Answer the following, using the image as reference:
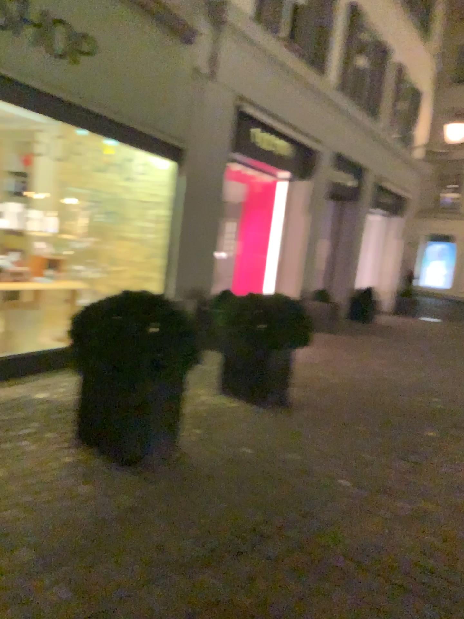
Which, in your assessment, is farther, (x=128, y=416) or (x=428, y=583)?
(x=128, y=416)

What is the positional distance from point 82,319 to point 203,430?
1.18m

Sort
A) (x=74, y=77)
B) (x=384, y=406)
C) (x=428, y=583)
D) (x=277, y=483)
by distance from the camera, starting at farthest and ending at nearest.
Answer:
(x=384, y=406) → (x=74, y=77) → (x=277, y=483) → (x=428, y=583)

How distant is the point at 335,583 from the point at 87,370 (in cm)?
188

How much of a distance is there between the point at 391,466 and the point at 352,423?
2.47ft

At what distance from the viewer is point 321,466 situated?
3.36 meters

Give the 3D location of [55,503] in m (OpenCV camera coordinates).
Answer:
(-0.86, 0.98, 2.55)

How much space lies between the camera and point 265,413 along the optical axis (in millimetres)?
4227

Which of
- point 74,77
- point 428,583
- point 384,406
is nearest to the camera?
point 428,583

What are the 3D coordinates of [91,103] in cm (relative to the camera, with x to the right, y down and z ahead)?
(-120, -172, 448)

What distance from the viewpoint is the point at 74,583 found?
6.66 ft

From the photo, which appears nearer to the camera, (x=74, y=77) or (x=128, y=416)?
(x=128, y=416)

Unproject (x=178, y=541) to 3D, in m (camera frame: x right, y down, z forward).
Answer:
(-0.24, 1.10, 2.38)

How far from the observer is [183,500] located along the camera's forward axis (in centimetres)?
273

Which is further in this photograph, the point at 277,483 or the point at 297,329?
the point at 297,329

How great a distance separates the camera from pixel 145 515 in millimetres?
2553

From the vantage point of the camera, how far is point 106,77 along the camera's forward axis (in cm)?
459

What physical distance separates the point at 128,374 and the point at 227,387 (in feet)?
5.80

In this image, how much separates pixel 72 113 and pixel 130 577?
11.9 feet

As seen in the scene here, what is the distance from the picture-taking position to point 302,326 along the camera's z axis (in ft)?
14.6

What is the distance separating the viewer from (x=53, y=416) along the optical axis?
11.7 ft

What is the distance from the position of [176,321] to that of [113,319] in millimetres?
372

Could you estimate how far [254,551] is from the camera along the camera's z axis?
2.37 m
